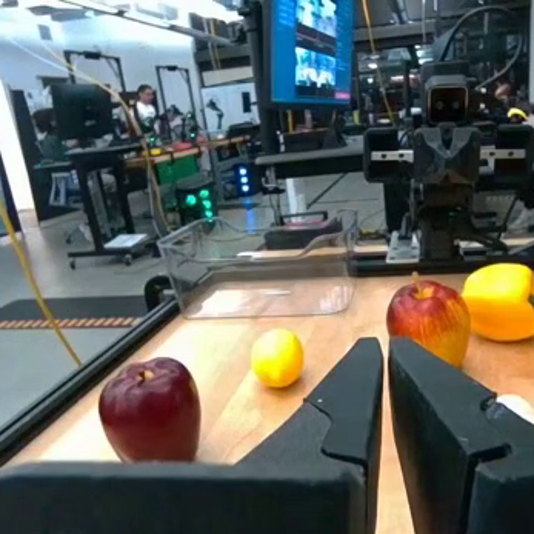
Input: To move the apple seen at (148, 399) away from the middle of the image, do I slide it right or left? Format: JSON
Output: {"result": "left"}
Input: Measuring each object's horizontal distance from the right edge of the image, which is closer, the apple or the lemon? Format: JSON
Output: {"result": "the lemon"}
